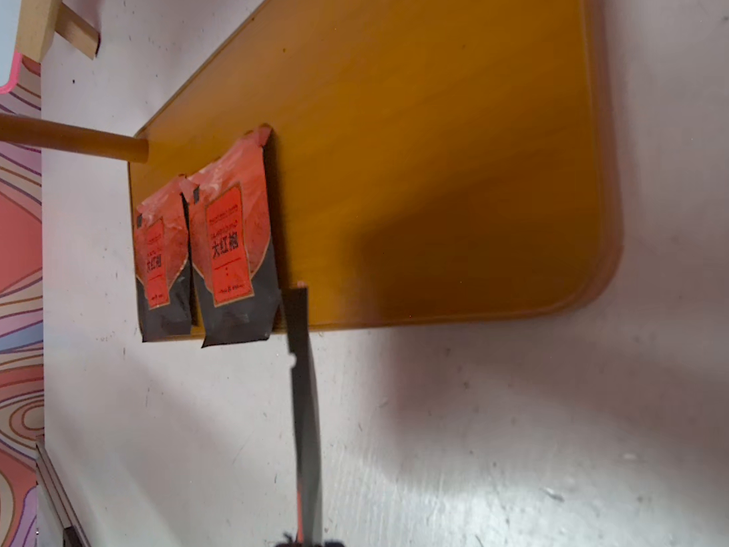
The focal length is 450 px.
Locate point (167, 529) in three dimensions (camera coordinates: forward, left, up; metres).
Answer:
(0.303, 0.146, -0.176)

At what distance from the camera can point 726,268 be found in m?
0.105

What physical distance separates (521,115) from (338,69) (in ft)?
0.249

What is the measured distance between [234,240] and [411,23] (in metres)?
0.115

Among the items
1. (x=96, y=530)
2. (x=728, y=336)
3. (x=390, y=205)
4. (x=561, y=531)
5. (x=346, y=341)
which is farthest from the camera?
(x=96, y=530)

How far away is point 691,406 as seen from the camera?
10.8 centimetres

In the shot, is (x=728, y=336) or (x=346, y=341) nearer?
(x=728, y=336)

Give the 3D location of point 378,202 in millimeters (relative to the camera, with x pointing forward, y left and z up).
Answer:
(159, -4, 22)

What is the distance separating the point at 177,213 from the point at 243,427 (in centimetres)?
12.3

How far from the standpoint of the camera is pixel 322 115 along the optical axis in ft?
0.589

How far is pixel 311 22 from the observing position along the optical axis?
0.183 m

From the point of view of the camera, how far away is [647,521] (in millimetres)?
113

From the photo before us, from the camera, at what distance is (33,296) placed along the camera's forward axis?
0.610 metres

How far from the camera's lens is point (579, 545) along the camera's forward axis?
0.123 metres

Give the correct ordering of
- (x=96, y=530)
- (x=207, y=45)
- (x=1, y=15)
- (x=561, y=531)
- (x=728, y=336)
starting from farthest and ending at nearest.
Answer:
(x=96, y=530)
(x=1, y=15)
(x=207, y=45)
(x=561, y=531)
(x=728, y=336)

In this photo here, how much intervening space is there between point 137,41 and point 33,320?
485 mm

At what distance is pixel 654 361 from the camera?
0.113 metres

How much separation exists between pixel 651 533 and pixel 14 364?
30.08 inches

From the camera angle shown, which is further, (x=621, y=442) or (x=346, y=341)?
(x=346, y=341)

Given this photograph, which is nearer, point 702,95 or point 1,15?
point 702,95

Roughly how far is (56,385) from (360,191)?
1.860ft

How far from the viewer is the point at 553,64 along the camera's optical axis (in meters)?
0.121

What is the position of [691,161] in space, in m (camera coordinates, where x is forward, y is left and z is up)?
(0.110, -0.072, 0.022)
